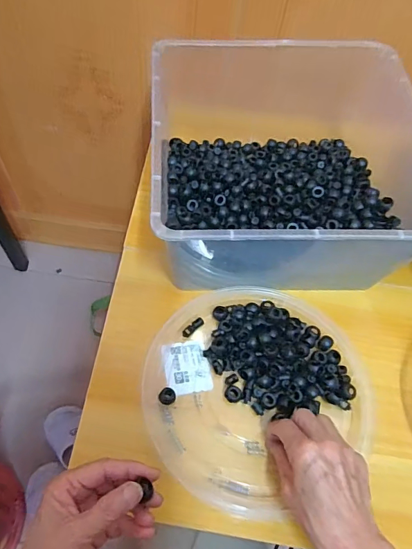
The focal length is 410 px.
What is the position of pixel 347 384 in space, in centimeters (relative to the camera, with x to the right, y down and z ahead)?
(14.8, 11.9, 45.0)

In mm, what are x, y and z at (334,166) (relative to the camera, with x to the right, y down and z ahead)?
(170, -144, 580)

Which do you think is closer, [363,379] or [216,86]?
[363,379]

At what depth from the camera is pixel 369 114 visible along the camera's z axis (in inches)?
22.62

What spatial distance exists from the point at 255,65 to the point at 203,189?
0.658 ft

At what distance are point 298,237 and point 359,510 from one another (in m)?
0.230

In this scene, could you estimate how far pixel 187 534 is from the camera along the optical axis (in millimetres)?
396

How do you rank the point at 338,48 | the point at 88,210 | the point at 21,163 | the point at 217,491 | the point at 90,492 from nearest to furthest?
the point at 90,492, the point at 217,491, the point at 338,48, the point at 21,163, the point at 88,210

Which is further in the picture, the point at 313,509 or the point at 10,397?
the point at 10,397

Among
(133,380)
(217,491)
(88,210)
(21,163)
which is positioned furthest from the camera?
(88,210)

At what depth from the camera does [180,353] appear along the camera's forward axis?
17.97 inches

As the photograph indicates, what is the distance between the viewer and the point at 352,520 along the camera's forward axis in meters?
0.321

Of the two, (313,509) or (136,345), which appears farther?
(136,345)

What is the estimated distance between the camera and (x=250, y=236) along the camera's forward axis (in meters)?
0.376

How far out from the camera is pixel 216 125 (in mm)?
615

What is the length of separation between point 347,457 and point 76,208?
0.868 m

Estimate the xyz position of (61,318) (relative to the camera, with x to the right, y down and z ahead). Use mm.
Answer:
(-377, 117, 1024)

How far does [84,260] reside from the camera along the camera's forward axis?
3.550ft

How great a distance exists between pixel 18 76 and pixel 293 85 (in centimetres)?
47.8

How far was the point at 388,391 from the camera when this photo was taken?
0.465 meters

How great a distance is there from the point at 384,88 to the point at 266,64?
6.05 inches

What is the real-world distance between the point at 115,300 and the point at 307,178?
0.298m

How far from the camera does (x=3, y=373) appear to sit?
0.930 metres
